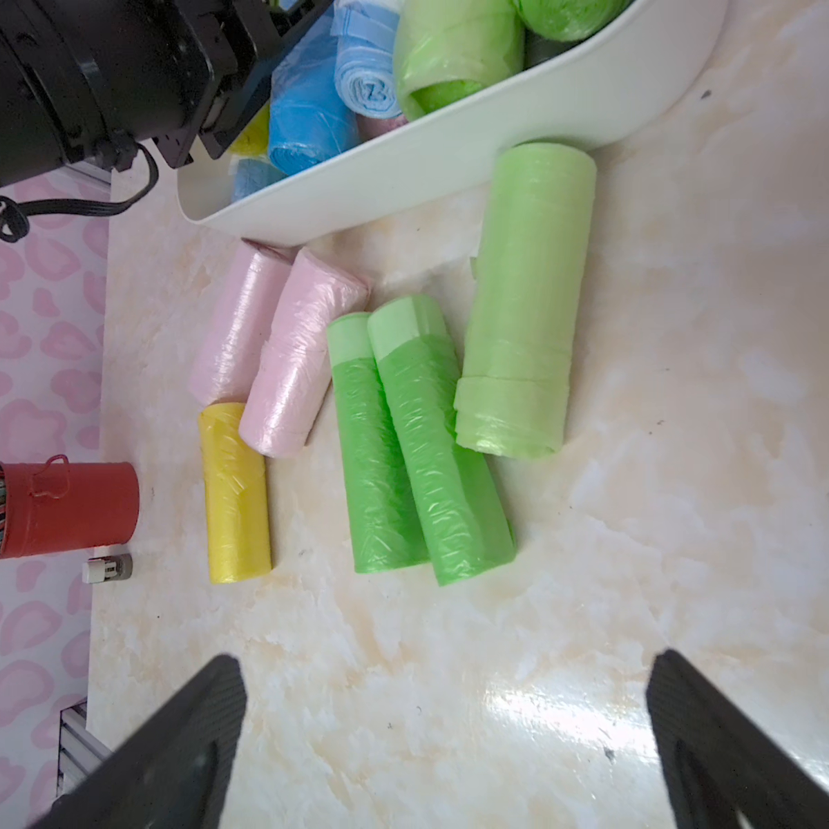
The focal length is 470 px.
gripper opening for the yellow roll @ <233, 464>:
46 mm
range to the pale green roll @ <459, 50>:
189 mm
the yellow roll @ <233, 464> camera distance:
363 mm
